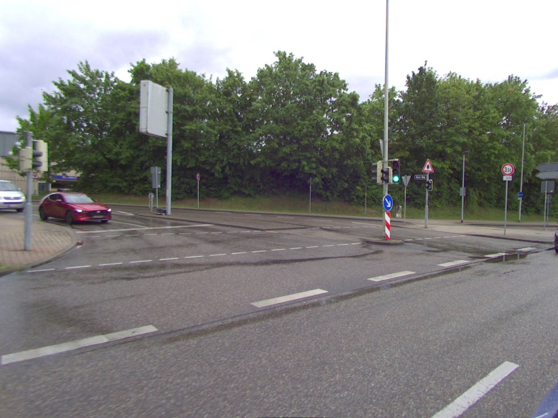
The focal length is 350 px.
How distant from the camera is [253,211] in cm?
2866

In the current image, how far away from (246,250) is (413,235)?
853cm

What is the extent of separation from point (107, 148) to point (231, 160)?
13211 millimetres

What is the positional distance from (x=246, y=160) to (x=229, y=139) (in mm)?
2530

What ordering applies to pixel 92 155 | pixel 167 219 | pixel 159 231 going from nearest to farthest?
pixel 159 231, pixel 167 219, pixel 92 155

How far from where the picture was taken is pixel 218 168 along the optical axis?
3294 cm

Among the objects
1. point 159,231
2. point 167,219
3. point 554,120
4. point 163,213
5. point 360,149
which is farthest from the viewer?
point 554,120

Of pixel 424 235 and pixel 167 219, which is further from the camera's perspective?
pixel 167 219

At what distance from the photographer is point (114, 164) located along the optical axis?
38854mm

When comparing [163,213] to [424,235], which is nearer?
[424,235]

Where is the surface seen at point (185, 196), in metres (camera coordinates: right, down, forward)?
(-9.51, -1.17, 35.75)

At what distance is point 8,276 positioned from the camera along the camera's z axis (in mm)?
7341

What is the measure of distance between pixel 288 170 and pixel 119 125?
56.7 ft

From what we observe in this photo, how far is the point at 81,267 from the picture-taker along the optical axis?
7932mm

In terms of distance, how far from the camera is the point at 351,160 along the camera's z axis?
113ft

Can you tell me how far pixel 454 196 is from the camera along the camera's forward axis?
38.5 metres

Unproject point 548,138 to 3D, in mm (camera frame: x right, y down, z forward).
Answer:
(34234, -8662, 42408)

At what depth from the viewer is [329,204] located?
35.4m

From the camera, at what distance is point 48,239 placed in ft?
38.3

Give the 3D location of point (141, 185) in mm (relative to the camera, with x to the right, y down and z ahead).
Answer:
(-14219, -2340, 36528)

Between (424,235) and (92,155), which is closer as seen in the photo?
(424,235)

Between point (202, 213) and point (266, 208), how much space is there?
9.54 m

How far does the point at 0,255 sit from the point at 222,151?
25.6 m
